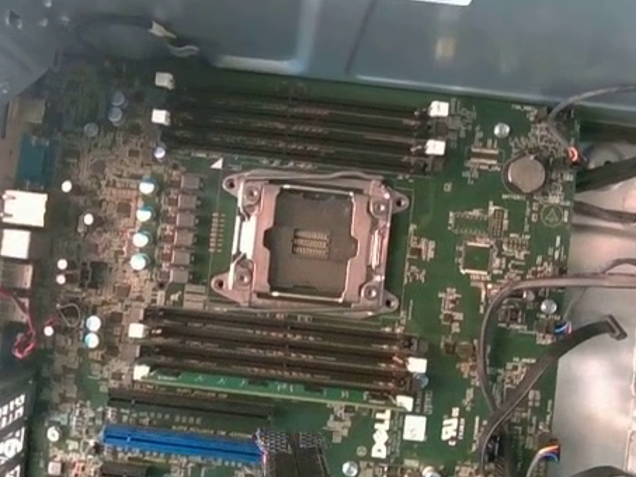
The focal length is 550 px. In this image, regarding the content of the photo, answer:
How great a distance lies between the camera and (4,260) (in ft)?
0.914

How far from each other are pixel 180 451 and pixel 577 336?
0.714 feet

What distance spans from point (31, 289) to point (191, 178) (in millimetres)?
106

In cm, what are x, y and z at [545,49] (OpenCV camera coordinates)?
(9.9, -8.3, 24.9)

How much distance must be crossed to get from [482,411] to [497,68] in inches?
7.19

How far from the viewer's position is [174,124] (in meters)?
0.300

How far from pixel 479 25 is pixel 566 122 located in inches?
4.58

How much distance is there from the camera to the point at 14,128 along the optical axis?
277 mm

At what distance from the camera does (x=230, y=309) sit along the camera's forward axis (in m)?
0.303

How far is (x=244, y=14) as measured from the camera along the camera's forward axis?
0.241 metres

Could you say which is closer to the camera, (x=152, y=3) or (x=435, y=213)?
(x=152, y=3)

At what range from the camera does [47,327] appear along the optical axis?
29.0 cm

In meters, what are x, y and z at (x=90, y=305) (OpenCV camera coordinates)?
(-0.127, 0.037, 0.299)

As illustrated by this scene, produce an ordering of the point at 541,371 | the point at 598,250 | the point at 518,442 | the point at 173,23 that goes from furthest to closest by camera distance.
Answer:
the point at 598,250 > the point at 518,442 > the point at 541,371 > the point at 173,23

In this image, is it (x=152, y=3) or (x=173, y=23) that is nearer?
(x=152, y=3)

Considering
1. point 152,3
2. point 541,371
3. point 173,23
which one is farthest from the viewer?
point 541,371

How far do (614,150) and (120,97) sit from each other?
0.945ft

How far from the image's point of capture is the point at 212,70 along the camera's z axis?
30.7 centimetres

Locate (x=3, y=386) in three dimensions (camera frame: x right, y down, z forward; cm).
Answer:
(-15.7, 7.4, 26.1)

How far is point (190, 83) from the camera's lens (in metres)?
0.303

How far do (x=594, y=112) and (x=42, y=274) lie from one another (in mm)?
322

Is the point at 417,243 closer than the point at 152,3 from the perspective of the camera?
No

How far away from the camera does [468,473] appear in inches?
12.25
